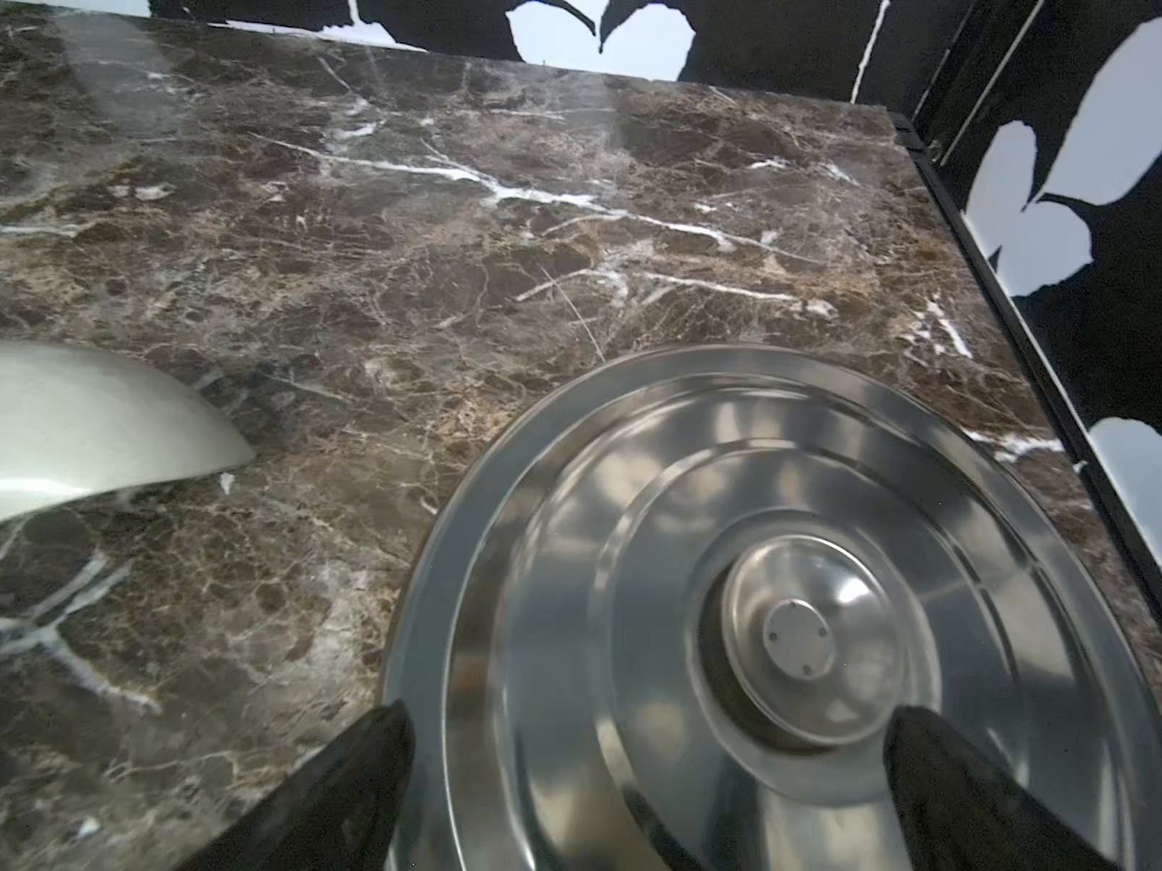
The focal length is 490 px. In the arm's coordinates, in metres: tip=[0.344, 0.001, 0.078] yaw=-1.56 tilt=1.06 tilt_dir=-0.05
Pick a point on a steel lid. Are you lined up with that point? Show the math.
Steel lid: at (729, 557)
Spot straight below the gripper: (625, 750)
Error right in the picture ≈ 0.036 m
Error up in the picture ≈ 0.056 m
Picture right, in the arm's axes = (cos(yaw), sin(yaw)) = (cos(-1.56), sin(-1.56)) = (0.011, -1.000)
Picture up, in the arm's axes = (-sin(yaw), cos(yaw)) = (1.000, 0.011)
Move = error right × picture right + error up × picture up = 0.036 × (0.011, -1.000) + 0.056 × (1.000, 0.011) = (0.056, -0.035) m
Goal = tip + move = (0.344, 0.001) + (0.056, -0.035) = (0.400, -0.034) m
Length of the move = √(0.056² + (-0.035)²) = 0.066 m
Lined up (within 0.02 m)? 0.066 ≥ 0.02, so no
